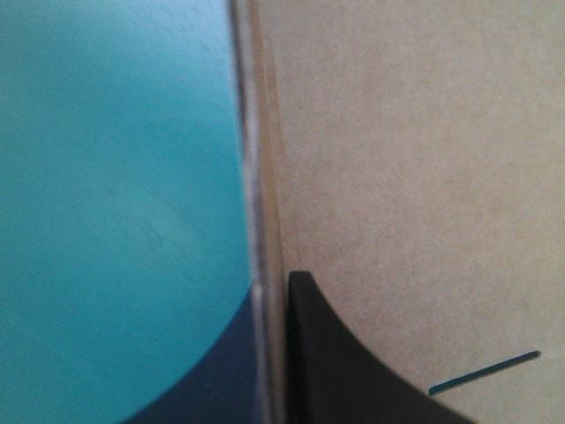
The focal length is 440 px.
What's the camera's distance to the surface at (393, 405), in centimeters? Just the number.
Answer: 6.1
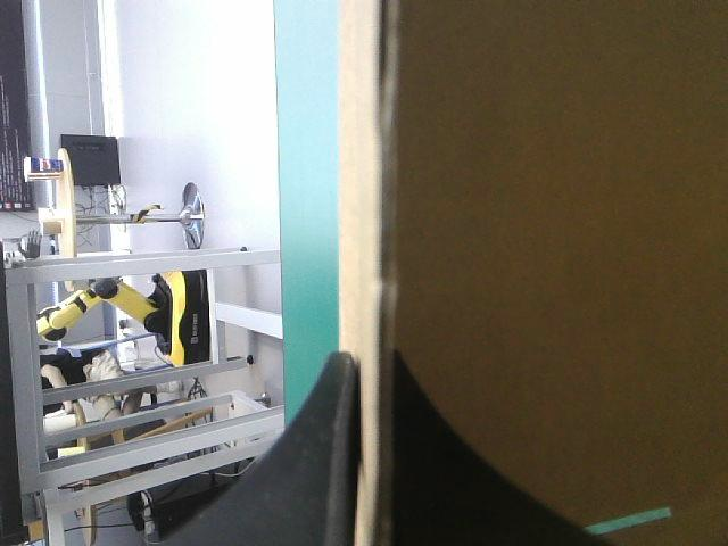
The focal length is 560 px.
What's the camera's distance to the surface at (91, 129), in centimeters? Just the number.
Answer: 489.6
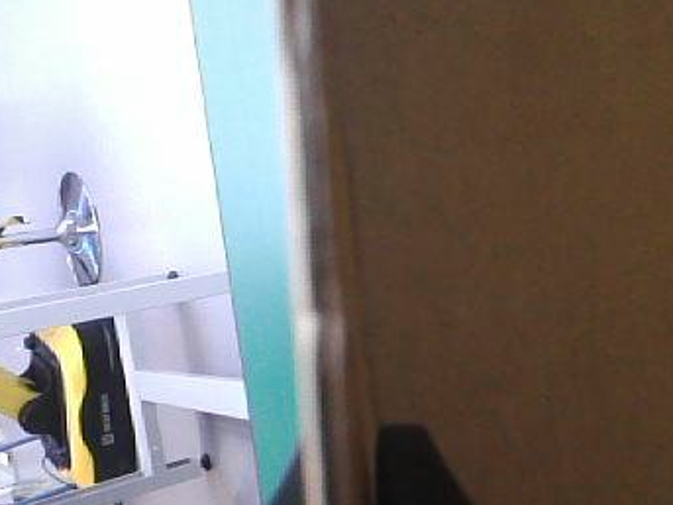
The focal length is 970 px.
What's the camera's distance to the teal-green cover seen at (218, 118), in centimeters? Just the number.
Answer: 58.1
